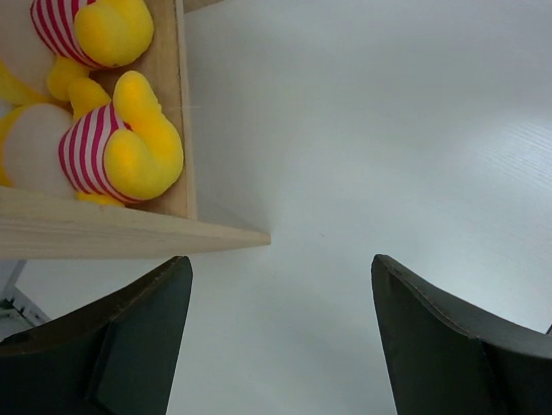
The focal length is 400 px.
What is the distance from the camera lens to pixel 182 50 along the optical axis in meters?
0.377

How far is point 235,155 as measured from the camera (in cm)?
57.9

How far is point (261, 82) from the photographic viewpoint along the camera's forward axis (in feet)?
1.901

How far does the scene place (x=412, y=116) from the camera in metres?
0.504

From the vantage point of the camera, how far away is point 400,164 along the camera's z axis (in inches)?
19.73

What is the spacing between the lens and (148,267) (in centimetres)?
60.2

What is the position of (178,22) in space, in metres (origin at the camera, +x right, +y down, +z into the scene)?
(-0.094, -0.177, 0.380)

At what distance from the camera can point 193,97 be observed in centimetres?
61.4

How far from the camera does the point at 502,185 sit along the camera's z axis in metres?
0.461

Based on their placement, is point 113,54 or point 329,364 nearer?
point 113,54

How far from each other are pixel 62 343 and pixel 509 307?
491 mm

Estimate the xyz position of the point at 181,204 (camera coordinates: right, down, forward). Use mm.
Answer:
(-84, -2, 350)

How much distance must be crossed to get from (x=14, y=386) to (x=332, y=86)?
53.8 cm

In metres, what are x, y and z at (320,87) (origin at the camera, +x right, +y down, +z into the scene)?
(0.062, -0.166, 0.549)

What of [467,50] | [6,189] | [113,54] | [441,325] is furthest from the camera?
[467,50]

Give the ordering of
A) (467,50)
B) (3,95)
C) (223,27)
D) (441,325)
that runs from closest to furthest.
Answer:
(441,325), (3,95), (467,50), (223,27)

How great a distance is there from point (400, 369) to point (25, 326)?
77.0cm

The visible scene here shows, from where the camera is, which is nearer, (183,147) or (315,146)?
(183,147)

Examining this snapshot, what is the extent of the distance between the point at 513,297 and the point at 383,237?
159 mm

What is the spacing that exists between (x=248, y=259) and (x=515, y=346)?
19.54 inches

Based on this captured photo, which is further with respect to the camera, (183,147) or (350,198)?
(350,198)

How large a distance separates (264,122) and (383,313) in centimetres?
46.8

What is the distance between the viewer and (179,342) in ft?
0.438
